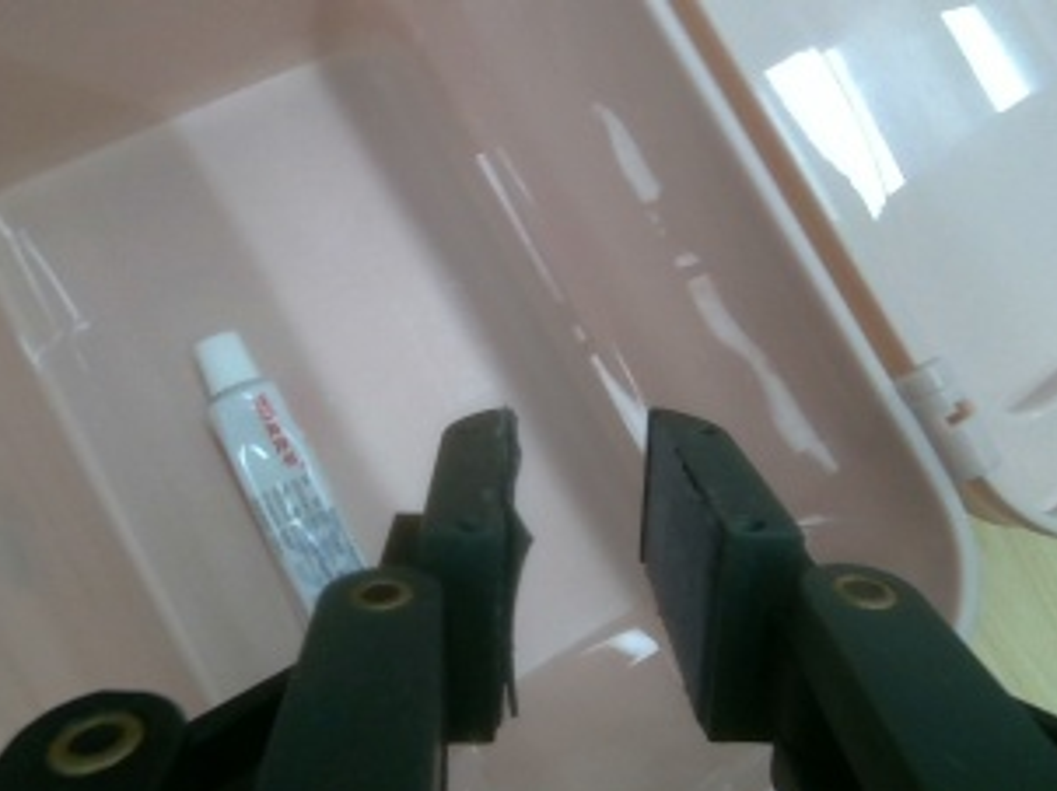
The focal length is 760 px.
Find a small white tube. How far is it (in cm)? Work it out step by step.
Position in the image: (278, 488)
Edges: (238, 486), (310, 450)
Size in the image = sqrt((310 - 238)**2 + (486 - 450)**2) = 80 px
True size ~ 2.3 cm
Depth = focal length * true size / size in the image = 760 * 2.3 / 80 = 21.8 cm
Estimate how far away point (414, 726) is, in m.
0.052
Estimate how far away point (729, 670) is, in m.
0.078
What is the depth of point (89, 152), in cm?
23.1
